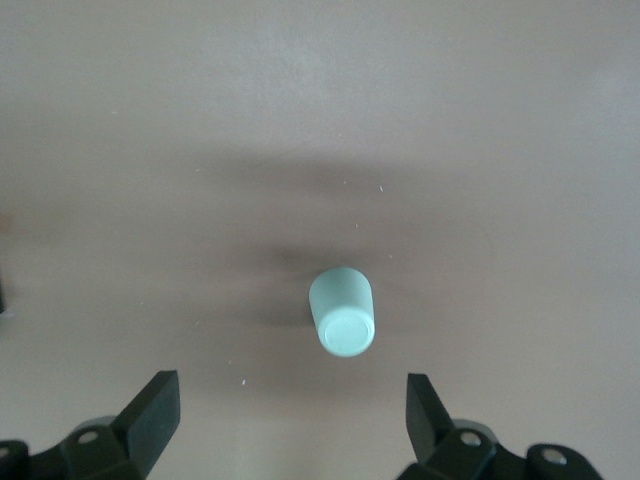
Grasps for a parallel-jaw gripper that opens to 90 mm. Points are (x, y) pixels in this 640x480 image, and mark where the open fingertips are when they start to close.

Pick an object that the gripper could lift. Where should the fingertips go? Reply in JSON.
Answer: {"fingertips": [[306, 321], [381, 308]]}

